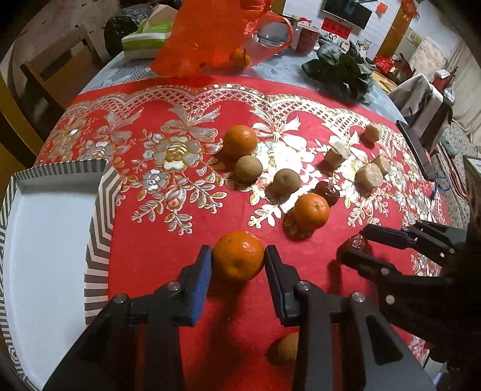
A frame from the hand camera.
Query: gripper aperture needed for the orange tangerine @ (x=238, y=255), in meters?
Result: about 0.032 m
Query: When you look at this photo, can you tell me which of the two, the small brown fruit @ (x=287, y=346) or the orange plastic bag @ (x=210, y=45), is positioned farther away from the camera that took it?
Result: the orange plastic bag
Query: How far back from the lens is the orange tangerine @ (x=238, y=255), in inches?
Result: about 4.1 in
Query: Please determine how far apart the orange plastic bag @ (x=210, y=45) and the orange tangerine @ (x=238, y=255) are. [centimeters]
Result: about 27.1 cm
